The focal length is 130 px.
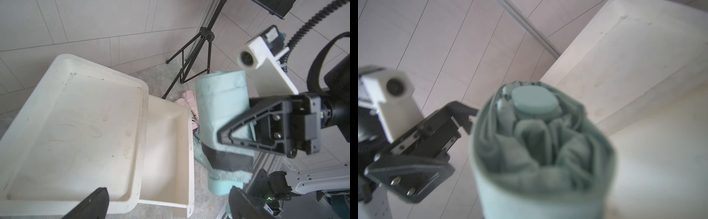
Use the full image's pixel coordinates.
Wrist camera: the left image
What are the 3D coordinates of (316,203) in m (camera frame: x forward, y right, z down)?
(0.662, 0.704, 0.442)

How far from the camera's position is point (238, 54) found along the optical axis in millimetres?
203

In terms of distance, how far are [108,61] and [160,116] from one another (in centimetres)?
35.7

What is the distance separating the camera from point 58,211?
0.518ft

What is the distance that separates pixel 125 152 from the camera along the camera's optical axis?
0.244 m

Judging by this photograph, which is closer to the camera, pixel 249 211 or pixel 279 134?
pixel 249 211

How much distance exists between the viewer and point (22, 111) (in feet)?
0.622

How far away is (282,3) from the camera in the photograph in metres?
0.460

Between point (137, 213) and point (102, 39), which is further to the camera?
point (102, 39)

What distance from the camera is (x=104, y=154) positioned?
228 mm

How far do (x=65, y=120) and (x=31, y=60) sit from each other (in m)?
0.311

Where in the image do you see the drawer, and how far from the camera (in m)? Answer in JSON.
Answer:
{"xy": [187, 157], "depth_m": 0.317}

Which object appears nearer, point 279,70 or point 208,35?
point 279,70

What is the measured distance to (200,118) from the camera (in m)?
0.185

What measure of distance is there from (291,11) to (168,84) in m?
0.586

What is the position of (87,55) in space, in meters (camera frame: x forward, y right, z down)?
(0.484, -0.327, -0.187)

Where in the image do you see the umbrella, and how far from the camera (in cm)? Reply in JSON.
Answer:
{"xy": [220, 108], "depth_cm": 17.1}

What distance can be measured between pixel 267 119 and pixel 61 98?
0.352 metres

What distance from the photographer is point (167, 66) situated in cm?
81.4
